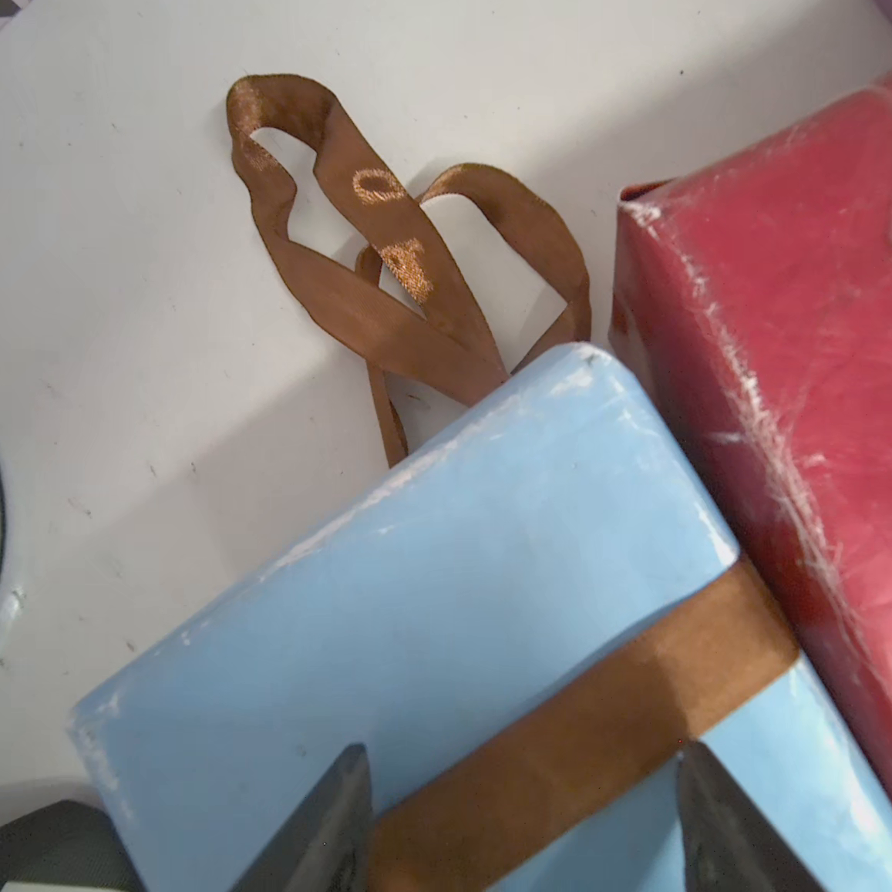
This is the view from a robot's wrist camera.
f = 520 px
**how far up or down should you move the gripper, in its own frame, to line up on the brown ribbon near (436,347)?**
3.9 cm up

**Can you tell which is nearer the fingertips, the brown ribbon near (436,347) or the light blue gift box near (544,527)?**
the light blue gift box

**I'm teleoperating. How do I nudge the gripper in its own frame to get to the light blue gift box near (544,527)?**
1.1 cm to the right, then 3.2 cm up, then 1.8 cm forward

